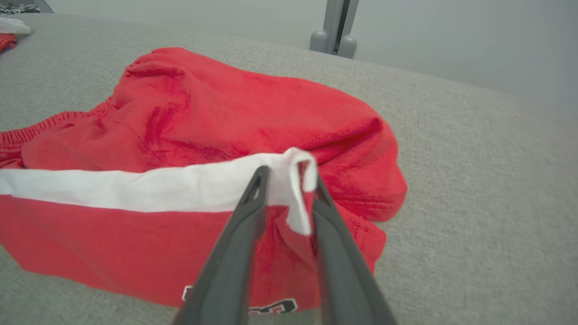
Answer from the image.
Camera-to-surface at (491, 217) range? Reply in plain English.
Approximately 152 mm.
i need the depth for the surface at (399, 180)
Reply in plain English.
130 mm.
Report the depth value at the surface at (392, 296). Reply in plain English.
I'd say 125 mm.
